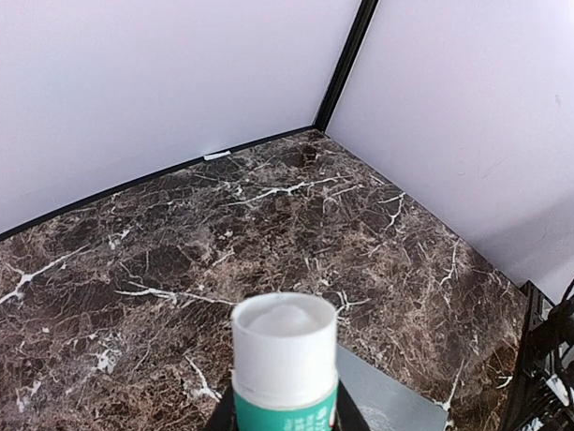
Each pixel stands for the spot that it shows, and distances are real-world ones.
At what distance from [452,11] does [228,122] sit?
0.577 meters

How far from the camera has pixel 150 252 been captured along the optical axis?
0.419 m

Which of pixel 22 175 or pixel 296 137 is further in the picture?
pixel 296 137

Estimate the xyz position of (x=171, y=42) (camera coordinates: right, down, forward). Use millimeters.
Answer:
(-173, -263, 419)

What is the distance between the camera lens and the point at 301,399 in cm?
5.6

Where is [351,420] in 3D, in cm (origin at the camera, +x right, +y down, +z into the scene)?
(1.6, 4.9, 6.5)

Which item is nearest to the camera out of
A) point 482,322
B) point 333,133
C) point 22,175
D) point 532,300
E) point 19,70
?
point 19,70

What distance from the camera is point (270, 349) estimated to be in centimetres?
5.7

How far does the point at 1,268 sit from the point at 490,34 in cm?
98.5

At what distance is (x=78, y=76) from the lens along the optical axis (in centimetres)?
33.8

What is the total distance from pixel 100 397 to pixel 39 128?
13.72 inches

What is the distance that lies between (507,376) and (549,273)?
1.153ft

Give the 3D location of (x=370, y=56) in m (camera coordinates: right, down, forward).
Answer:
(0.220, -0.414, 0.753)

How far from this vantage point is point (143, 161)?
52.7cm

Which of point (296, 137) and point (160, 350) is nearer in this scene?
point (160, 350)

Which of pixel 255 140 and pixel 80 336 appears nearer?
pixel 80 336

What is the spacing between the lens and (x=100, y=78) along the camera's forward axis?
368 mm

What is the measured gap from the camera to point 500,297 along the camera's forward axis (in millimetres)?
573

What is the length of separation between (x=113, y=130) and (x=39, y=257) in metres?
0.222

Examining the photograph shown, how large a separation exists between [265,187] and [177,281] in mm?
263

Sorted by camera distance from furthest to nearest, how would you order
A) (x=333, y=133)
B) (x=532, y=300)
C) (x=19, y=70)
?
(x=333, y=133)
(x=532, y=300)
(x=19, y=70)

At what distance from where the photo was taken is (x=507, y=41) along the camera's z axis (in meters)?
0.514

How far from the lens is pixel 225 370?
0.335m
